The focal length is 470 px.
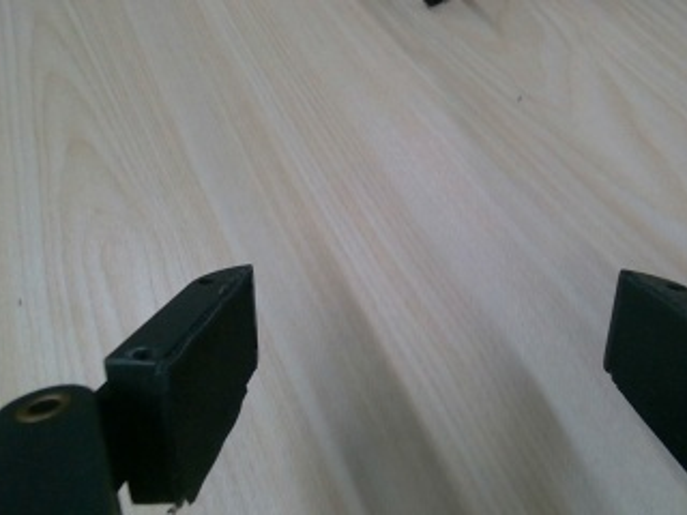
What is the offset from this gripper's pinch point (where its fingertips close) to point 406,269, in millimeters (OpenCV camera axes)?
(1, -3, 34)

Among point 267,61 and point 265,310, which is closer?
point 265,310

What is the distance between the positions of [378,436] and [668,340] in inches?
3.03

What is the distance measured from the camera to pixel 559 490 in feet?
0.371

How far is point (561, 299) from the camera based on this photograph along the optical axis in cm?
13.4

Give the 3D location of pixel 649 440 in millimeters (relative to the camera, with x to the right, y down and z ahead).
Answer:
(80, 48, 115)

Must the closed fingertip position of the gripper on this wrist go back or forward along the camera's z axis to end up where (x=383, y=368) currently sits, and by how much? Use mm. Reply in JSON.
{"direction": "forward", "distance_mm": 22}

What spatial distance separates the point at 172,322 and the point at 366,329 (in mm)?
73

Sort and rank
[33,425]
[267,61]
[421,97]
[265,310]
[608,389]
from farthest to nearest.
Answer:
1. [267,61]
2. [421,97]
3. [265,310]
4. [608,389]
5. [33,425]

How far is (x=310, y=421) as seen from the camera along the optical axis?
0.425 feet

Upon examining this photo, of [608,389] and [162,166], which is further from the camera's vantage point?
[162,166]

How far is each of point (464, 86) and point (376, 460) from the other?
13.5 cm

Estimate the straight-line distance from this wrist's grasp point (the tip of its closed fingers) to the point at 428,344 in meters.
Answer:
0.030

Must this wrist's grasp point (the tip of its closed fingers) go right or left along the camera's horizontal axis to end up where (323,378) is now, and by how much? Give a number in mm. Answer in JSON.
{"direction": "left", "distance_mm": 25}

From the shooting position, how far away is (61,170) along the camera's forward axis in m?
0.183

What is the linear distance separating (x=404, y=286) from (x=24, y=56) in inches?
7.83

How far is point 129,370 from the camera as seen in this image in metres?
0.064

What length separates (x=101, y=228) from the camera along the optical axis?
0.169 m

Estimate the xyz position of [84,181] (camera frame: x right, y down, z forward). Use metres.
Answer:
(-0.094, -0.028, 0.179)

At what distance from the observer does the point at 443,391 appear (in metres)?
0.128

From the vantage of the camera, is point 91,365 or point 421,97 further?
point 421,97

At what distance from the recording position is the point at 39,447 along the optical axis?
5.6cm

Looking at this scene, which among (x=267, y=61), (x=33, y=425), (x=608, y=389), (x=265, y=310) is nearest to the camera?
(x=33, y=425)

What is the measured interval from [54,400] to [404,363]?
0.088 meters

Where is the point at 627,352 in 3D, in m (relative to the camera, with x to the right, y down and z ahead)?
(0.053, 0.018, 0.083)

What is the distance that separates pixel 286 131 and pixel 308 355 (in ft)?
0.281

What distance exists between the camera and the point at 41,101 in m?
0.202
